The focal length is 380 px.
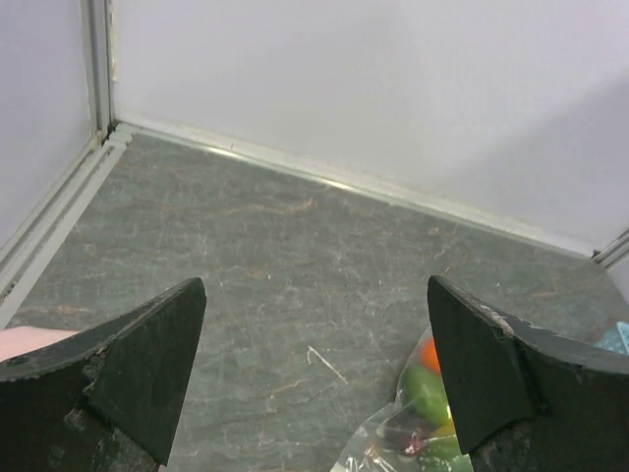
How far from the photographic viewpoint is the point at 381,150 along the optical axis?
0.784 m

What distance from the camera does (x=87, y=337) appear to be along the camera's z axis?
9.1cm

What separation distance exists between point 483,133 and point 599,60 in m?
0.213

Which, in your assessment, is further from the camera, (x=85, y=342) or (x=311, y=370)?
(x=311, y=370)

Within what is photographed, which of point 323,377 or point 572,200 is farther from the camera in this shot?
point 572,200

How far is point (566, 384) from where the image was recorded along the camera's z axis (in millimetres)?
66

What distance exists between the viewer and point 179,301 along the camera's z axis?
0.398 ft

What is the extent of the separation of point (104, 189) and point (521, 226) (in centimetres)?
87.6

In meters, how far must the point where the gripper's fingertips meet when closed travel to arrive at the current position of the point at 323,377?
0.381

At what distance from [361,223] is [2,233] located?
0.543 m

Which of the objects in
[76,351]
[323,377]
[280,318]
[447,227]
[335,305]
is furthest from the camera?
[447,227]

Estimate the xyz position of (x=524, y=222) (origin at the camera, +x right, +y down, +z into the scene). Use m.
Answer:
(0.489, -0.030, 0.915)

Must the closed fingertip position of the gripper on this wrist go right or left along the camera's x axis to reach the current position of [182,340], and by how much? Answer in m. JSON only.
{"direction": "left", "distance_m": 0.042}

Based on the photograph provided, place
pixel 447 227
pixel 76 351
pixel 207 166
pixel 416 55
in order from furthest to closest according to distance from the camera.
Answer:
pixel 447 227, pixel 207 166, pixel 416 55, pixel 76 351

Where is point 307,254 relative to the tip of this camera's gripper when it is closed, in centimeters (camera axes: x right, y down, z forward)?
(-2.0, 1.2, 48.4)

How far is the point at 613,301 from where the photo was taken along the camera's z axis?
846 millimetres

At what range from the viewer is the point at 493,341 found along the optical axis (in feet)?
0.305

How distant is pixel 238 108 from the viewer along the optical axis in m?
0.723

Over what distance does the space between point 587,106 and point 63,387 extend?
887mm

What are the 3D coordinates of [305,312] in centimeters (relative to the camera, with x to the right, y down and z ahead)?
(-2.2, 11.0, 55.3)

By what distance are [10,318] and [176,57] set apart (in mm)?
474

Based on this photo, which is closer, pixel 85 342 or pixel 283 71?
pixel 85 342

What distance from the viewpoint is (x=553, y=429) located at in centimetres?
7.0

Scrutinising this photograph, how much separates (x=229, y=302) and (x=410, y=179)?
0.492m

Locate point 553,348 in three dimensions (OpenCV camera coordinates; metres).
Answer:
(0.050, 0.024, 0.081)

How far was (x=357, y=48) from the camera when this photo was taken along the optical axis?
644 millimetres

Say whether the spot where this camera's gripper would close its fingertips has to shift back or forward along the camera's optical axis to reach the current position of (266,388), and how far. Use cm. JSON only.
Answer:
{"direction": "forward", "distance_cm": 30.9}
